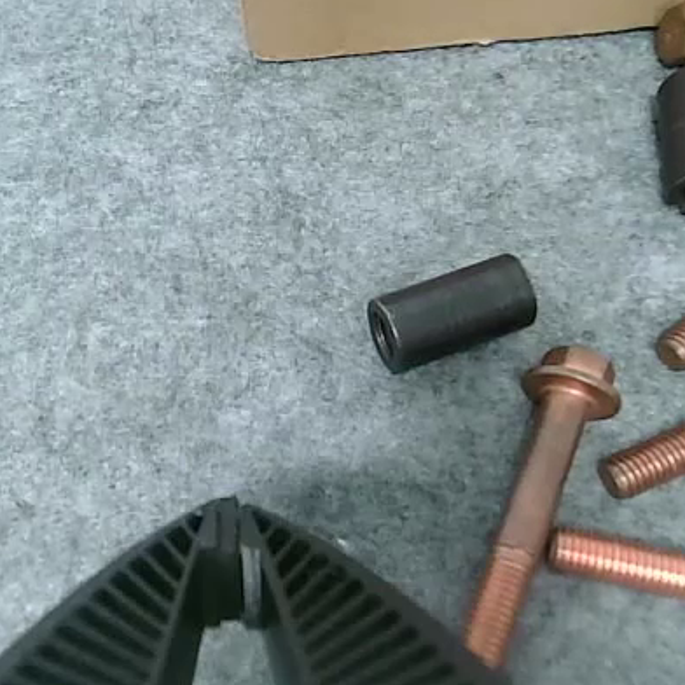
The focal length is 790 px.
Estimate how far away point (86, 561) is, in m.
0.169
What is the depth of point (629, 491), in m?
0.164
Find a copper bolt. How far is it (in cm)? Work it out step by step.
Pixel: (572, 390)
Edges: (470, 614), (590, 350)
Size in the image = √((590 − 470)² + (614 − 350)²) = 290 px
True size ≈ 6.0 cm
Distance from the camera = focal length × true size / size in the image = 790 × 6.0 / 290 = 16.3 cm
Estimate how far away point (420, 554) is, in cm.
16.6
